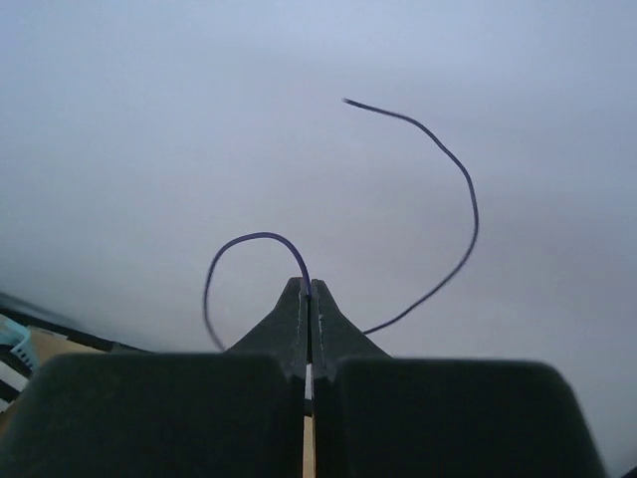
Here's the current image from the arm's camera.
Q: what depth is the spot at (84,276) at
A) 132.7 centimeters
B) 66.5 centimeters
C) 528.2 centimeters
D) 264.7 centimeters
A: B
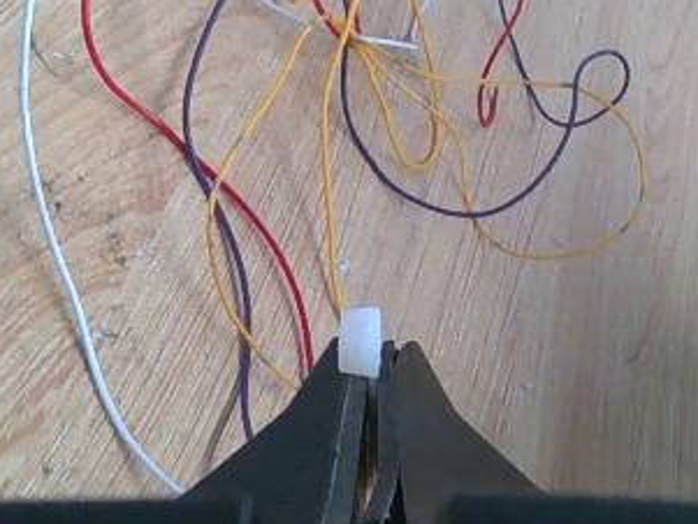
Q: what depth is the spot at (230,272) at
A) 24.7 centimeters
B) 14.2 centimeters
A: A
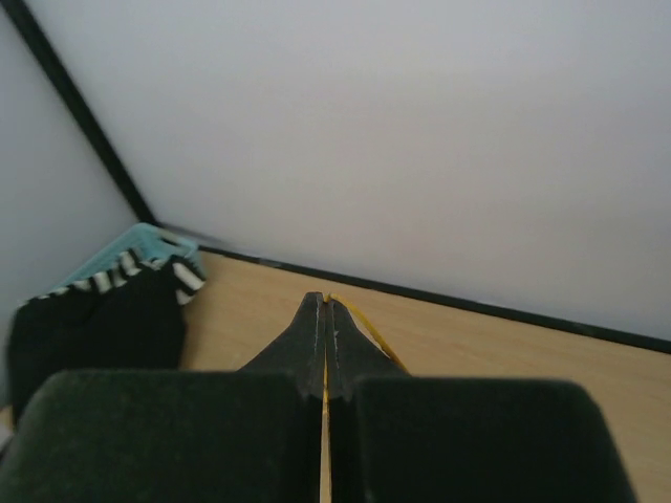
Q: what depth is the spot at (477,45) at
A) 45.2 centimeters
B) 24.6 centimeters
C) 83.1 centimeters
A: A
